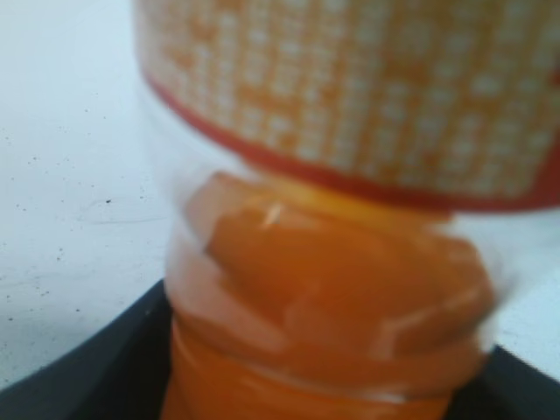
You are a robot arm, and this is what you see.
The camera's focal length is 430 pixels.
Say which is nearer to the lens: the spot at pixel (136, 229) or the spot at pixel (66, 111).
the spot at pixel (136, 229)
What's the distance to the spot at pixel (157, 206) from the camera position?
15.6 cm
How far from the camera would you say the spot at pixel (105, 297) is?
12.5 cm
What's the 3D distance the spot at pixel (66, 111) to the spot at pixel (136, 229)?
8.4 cm
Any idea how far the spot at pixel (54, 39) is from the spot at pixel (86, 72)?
4.0 cm
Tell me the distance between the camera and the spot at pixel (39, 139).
17.8 cm
